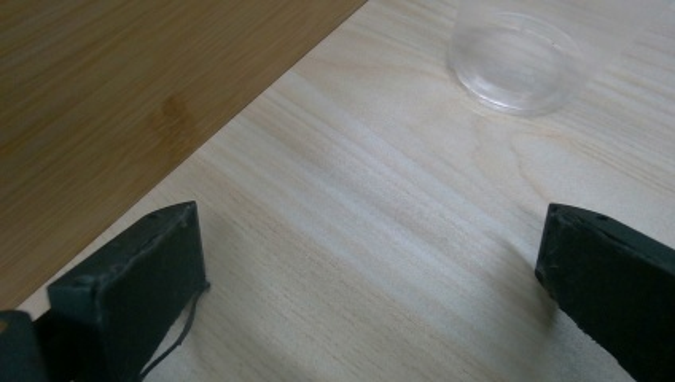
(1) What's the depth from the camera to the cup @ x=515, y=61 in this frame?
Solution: Roughly 106 millimeters from the viewpoint.
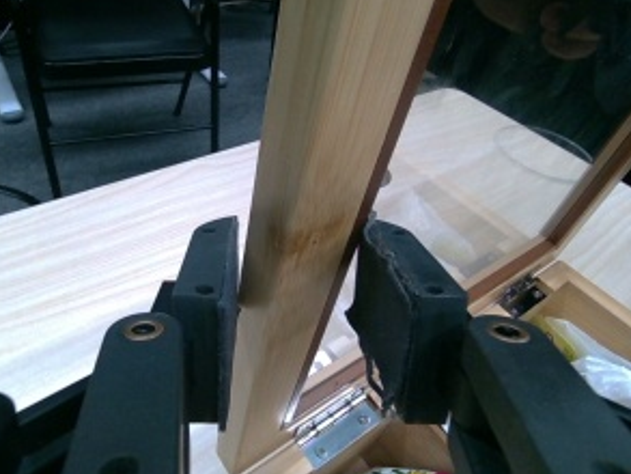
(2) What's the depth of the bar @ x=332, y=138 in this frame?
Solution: Roughly 81 millimeters from the viewpoint.
